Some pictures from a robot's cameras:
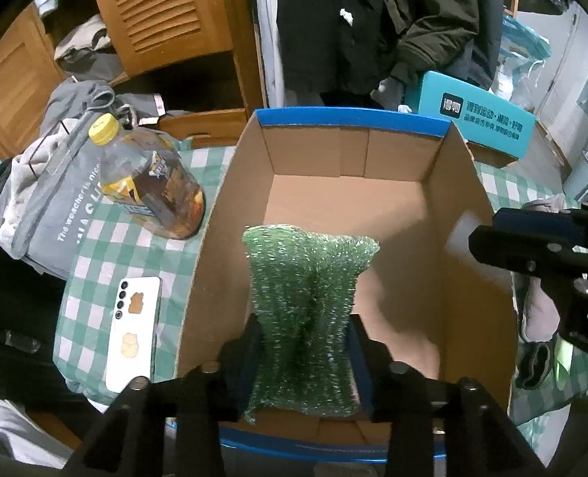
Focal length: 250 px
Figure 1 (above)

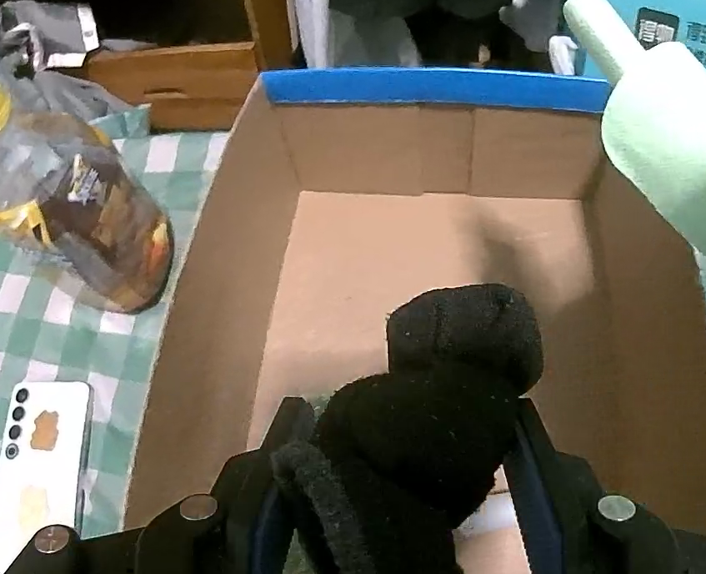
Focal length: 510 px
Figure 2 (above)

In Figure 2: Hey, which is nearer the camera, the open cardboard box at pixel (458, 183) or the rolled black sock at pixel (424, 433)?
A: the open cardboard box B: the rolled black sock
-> B
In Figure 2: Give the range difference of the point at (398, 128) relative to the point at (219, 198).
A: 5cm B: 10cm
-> A
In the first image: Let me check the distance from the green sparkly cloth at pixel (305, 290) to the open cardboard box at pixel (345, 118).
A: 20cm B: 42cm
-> A
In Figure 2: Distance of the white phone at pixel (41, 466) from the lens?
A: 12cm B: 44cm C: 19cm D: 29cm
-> D
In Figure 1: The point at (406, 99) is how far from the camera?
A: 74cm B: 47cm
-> B
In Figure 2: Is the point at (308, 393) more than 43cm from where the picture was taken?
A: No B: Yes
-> A
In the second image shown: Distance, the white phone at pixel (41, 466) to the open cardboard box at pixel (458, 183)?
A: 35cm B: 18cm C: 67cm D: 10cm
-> A
